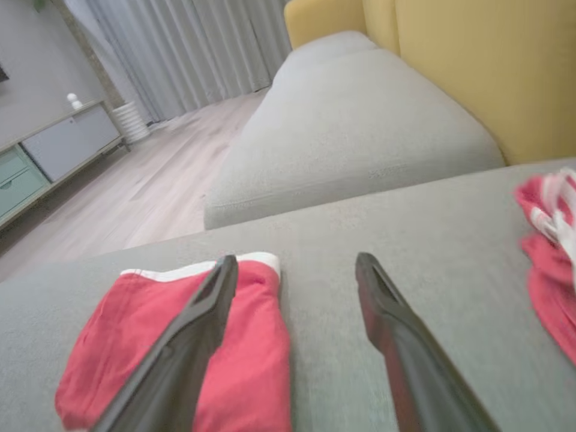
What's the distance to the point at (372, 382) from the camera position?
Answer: about 179 mm
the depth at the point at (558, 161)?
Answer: about 344 mm
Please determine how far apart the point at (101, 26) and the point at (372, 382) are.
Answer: about 4036 mm
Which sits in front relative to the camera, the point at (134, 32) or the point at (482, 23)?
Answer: the point at (482, 23)
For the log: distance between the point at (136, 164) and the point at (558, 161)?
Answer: about 2573 mm
